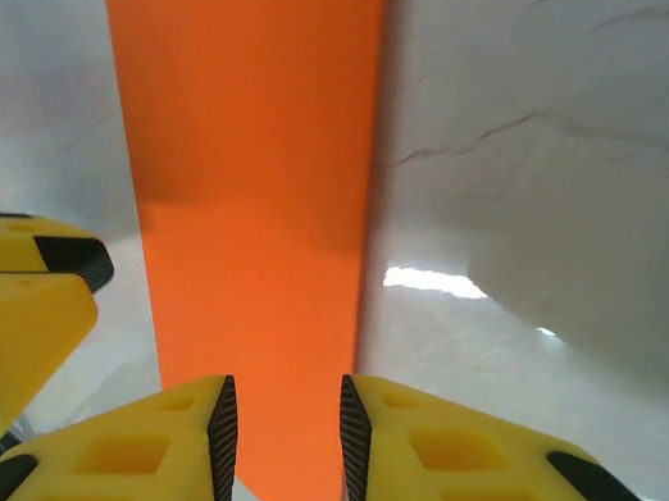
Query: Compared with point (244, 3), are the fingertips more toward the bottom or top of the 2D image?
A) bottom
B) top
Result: A
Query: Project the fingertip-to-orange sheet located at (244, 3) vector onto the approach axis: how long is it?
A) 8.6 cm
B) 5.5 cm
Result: B
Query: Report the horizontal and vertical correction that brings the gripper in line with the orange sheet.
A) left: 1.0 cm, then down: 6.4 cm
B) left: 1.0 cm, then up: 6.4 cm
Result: B
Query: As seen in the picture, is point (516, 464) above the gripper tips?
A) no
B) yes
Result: A
